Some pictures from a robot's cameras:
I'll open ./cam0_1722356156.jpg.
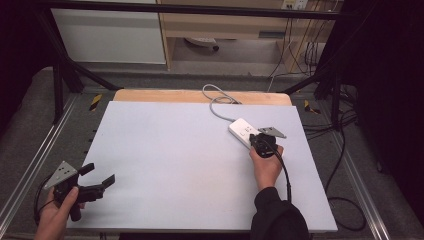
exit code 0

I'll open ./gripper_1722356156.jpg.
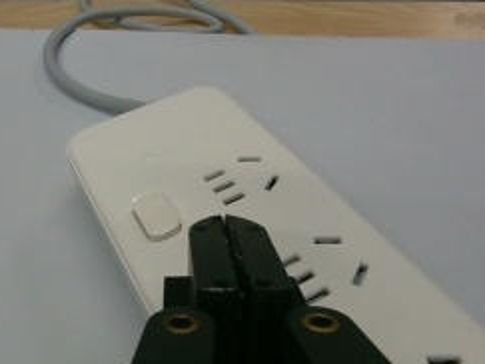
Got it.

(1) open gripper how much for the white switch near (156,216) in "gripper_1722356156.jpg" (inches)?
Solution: About 0.5 inches, judging by the image.
